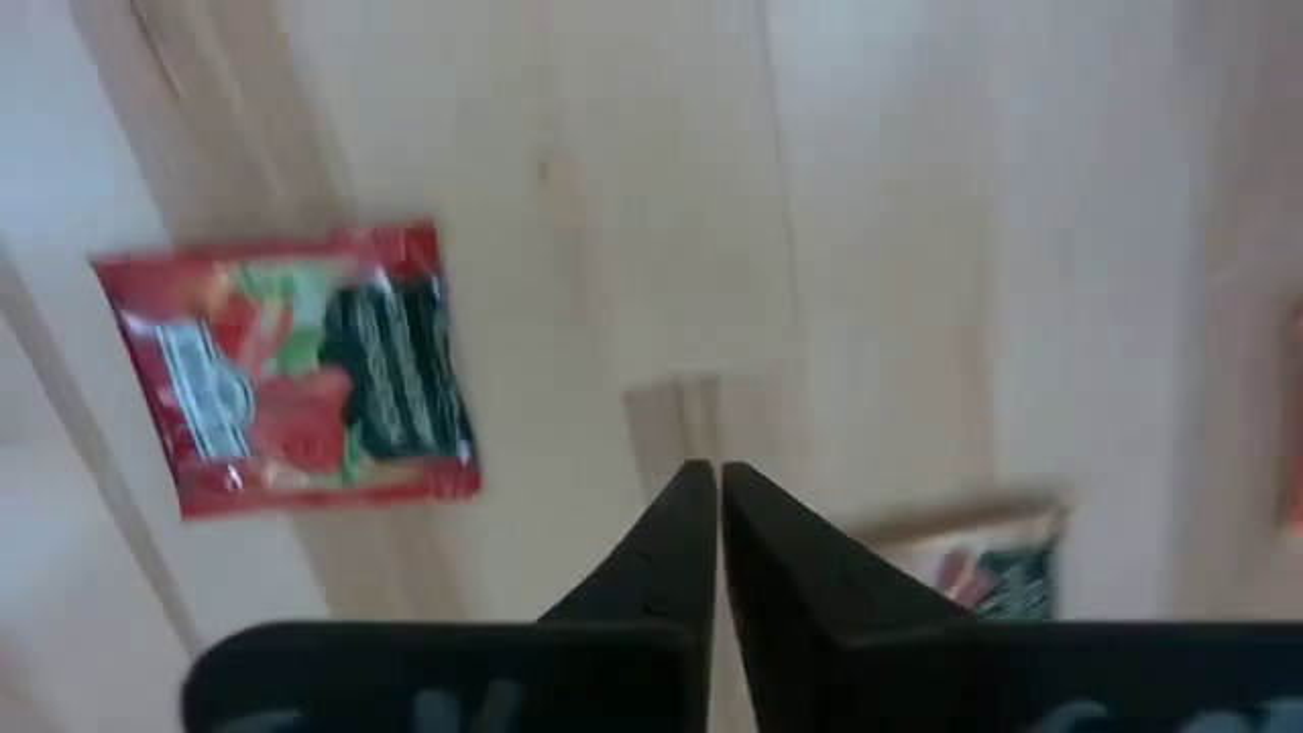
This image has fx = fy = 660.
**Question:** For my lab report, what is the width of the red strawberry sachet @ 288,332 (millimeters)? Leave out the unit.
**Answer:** 70

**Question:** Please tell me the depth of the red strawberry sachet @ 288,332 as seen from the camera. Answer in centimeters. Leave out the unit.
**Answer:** 14.8

